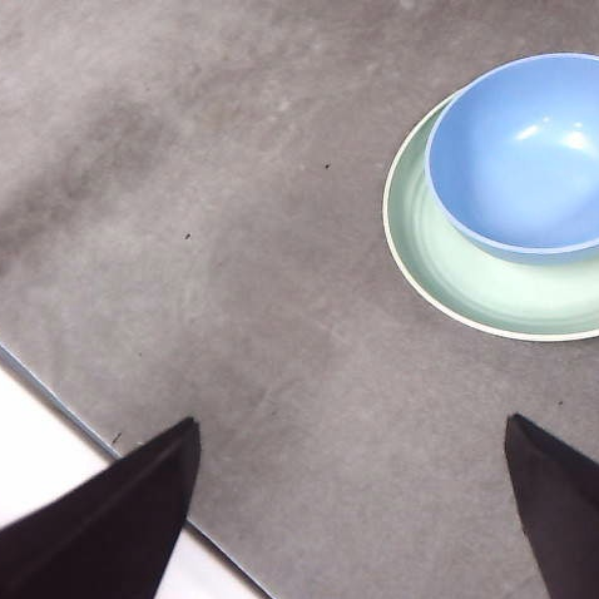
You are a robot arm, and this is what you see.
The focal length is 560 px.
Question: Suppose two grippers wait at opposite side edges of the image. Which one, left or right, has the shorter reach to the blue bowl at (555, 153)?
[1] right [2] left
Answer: [1] right

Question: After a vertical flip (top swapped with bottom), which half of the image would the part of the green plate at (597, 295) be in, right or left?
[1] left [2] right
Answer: [2] right

